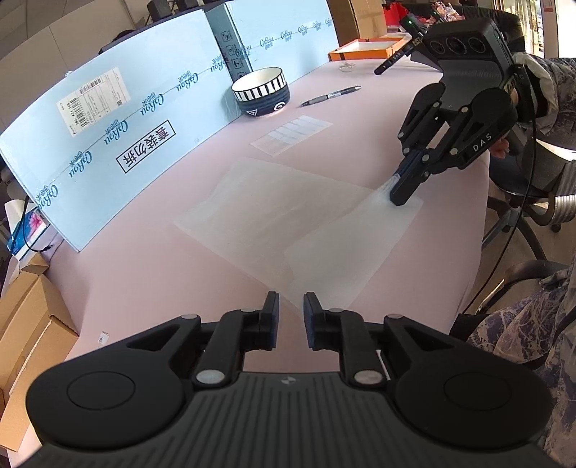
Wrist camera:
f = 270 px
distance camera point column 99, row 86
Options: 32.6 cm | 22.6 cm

32.6 cm

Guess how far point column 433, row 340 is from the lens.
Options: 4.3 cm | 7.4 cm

7.4 cm

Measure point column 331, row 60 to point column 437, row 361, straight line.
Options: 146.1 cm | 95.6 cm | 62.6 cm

95.6 cm

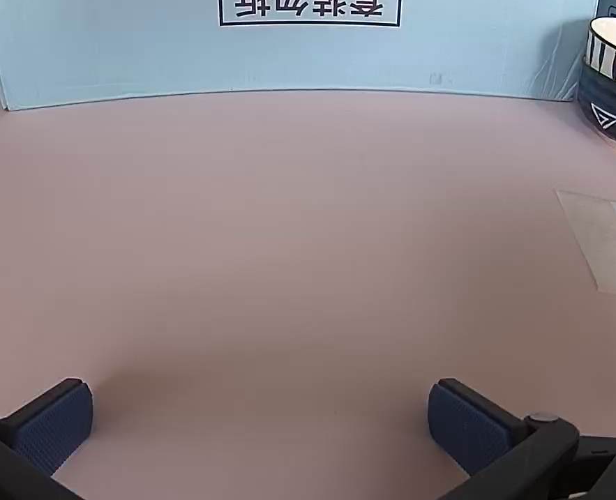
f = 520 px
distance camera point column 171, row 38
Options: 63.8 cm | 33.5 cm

33.5 cm

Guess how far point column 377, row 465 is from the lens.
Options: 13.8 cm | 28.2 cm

13.8 cm

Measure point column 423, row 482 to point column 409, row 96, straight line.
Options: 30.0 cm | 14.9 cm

30.0 cm

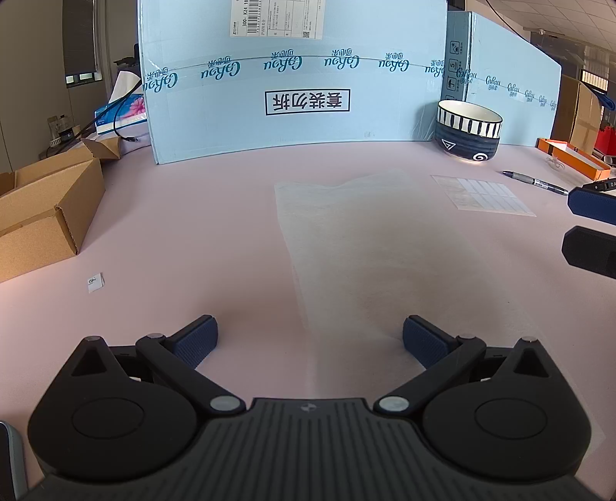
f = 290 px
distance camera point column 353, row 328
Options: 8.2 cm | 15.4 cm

15.4 cm

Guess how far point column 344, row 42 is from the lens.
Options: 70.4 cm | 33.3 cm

33.3 cm

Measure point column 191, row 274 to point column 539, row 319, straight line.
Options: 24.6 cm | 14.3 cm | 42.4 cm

24.6 cm

